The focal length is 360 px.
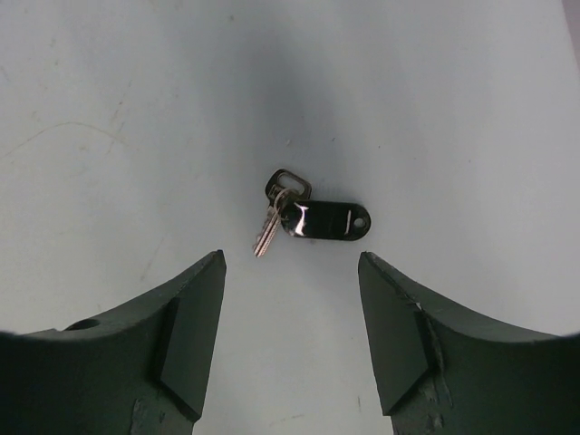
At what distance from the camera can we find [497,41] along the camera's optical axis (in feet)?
0.57

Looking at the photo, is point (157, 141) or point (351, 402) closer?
point (157, 141)

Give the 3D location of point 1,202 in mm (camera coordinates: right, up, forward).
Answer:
(-184, 11, 220)

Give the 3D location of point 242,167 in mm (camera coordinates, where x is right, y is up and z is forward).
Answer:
(-29, 29, 200)

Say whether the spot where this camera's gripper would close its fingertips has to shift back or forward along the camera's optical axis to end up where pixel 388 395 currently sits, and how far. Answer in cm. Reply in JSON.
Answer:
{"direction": "back", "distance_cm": 4.6}

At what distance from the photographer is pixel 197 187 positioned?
0.20 metres

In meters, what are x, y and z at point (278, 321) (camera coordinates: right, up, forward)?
(-0.010, -0.063, 0.219)

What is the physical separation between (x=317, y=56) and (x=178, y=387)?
6.39 inches

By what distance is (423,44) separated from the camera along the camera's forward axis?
6.93 inches

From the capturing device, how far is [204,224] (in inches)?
8.26

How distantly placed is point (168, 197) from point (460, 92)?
0.557 ft

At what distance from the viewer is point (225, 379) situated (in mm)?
233

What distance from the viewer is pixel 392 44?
0.582 feet

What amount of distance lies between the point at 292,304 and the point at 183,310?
0.418 feet

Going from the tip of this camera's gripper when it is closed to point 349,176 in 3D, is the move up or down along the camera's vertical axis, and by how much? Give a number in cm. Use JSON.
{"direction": "up", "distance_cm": 4.1}

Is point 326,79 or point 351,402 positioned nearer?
point 326,79

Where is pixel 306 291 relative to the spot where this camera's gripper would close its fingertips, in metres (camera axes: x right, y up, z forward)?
(0.009, -0.026, 0.063)

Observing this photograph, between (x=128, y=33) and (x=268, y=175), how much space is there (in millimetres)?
107

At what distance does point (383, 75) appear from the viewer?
18.1 cm

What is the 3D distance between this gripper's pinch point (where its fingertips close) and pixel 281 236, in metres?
0.06

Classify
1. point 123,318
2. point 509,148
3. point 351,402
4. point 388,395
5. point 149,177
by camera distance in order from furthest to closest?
point 351,402 → point 149,177 → point 509,148 → point 388,395 → point 123,318

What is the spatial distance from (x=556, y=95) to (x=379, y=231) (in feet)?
0.36

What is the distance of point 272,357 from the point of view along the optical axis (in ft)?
0.74

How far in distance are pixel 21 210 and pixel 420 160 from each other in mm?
243

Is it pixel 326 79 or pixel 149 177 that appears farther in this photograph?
pixel 149 177

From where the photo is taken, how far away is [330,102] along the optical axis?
0.613 ft

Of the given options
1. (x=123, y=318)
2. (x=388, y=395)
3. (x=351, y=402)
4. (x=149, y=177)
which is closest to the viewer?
(x=123, y=318)
